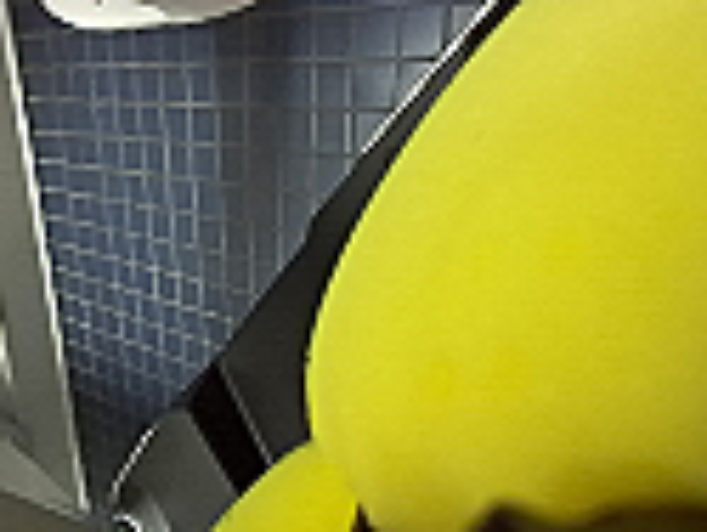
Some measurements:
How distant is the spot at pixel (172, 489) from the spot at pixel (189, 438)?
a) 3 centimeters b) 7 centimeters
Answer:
b
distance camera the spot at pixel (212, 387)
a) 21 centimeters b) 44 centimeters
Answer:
b
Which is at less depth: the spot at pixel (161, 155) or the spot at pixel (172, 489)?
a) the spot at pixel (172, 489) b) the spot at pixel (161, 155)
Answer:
a
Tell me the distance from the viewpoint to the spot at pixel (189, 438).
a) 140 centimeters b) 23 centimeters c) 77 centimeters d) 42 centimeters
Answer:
d
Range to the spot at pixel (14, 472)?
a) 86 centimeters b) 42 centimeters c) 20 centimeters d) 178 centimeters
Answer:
a
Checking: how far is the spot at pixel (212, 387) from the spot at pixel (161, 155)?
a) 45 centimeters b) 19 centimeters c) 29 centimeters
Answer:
a
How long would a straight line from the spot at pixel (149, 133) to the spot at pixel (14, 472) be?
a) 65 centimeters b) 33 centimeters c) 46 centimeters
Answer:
a
